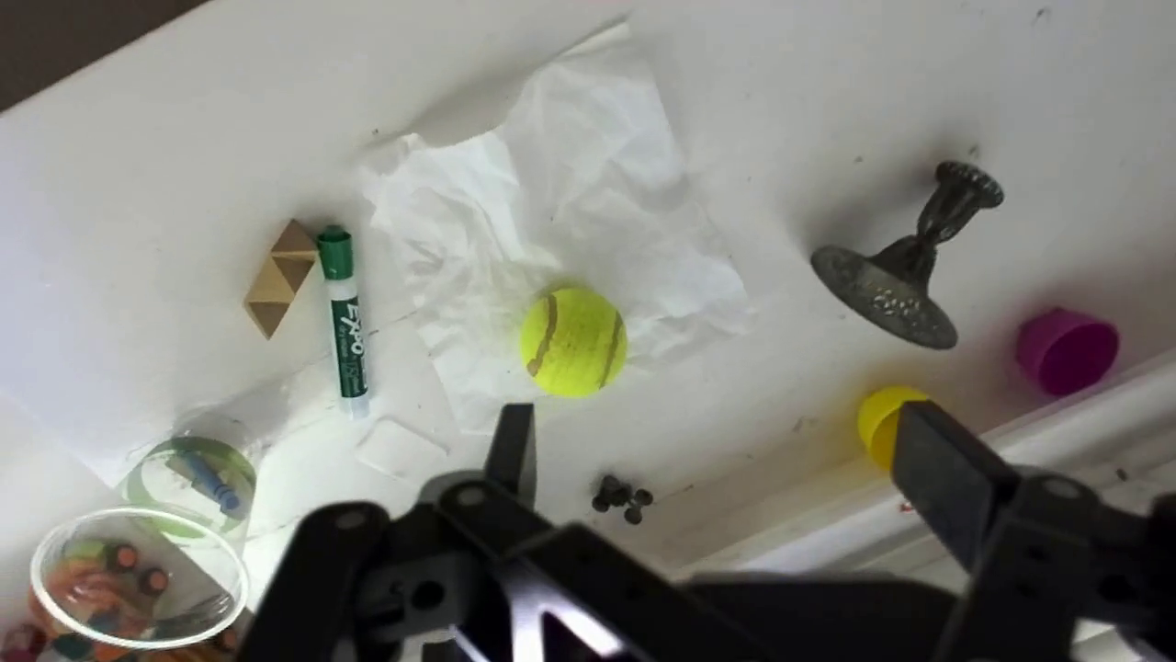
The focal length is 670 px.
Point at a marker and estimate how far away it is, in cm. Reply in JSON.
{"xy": [345, 322], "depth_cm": 38.0}
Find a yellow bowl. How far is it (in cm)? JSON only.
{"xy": [884, 417], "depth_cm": 45.8}
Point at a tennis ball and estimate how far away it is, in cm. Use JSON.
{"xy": [574, 343], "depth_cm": 36.4}
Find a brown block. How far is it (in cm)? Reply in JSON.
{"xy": [281, 278], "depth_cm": 35.8}
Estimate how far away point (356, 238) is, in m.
0.38
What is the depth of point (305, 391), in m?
0.41
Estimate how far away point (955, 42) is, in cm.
37.3
